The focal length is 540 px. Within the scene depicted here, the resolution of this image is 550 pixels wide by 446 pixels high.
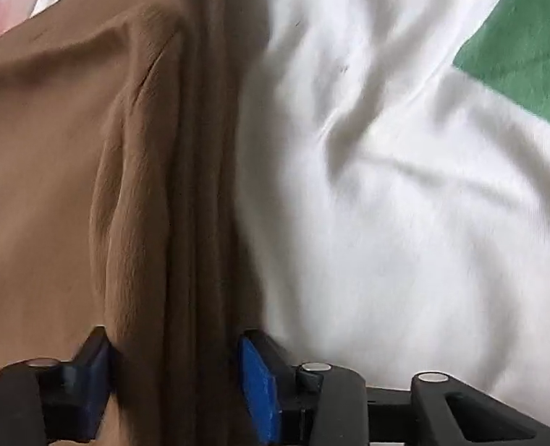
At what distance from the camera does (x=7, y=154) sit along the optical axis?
20.7cm

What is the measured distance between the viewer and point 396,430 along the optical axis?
3.56 inches

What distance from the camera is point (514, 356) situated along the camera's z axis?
12.3cm

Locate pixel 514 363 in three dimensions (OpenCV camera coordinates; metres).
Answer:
(0.061, 0.034, 0.122)

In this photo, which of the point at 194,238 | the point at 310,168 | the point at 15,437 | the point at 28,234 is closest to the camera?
the point at 15,437

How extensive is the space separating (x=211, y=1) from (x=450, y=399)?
0.15 meters

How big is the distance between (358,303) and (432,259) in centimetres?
2.5

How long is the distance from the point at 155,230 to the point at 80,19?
106mm

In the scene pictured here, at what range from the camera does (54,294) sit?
18.1 centimetres

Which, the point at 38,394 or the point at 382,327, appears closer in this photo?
the point at 38,394

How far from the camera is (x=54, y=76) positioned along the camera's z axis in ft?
0.64

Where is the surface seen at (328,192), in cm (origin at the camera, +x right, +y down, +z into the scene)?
(1.6, -0.9, 16.3)

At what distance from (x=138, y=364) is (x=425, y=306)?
7.5 centimetres

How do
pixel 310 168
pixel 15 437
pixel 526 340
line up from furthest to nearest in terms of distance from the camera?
pixel 310 168, pixel 526 340, pixel 15 437

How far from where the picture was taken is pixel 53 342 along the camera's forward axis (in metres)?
0.18

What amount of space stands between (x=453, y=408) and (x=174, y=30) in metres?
0.13

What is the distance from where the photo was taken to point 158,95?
5.63 inches

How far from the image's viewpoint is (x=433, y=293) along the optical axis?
0.457 ft

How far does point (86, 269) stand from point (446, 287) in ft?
0.37

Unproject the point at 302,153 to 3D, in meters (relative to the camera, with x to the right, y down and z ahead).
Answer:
(0.009, -0.022, 0.170)

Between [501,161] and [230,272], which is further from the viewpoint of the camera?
[230,272]

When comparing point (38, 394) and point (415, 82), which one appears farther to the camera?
point (415, 82)

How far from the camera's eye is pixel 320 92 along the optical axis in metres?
0.17
